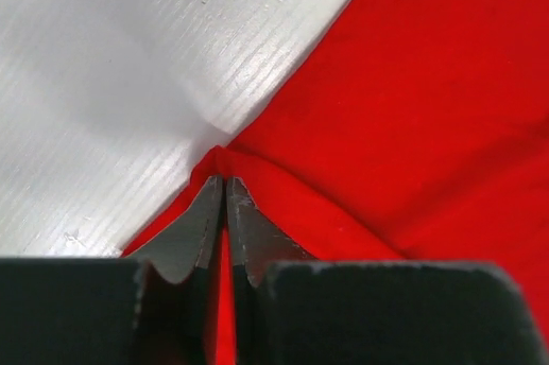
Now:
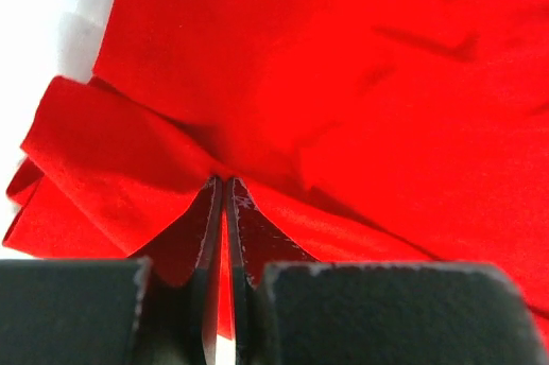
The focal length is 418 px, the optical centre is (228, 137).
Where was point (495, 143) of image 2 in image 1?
out of view
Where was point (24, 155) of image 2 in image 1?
hidden
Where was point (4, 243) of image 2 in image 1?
hidden
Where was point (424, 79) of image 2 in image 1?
[547, 157]
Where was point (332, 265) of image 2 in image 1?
on the gripper
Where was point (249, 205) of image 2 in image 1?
on the gripper
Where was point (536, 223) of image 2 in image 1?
out of view
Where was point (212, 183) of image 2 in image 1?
on the gripper
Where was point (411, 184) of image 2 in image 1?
[519, 243]
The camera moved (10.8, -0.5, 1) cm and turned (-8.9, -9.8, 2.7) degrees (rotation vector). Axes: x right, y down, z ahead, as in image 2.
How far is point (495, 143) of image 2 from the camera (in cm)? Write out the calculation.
In image 1: out of view, so can't triangulate
Depth ≈ 16.9 cm
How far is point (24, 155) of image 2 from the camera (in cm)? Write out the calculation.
In image 1: hidden, so can't triangulate
Depth ≈ 17.2 cm
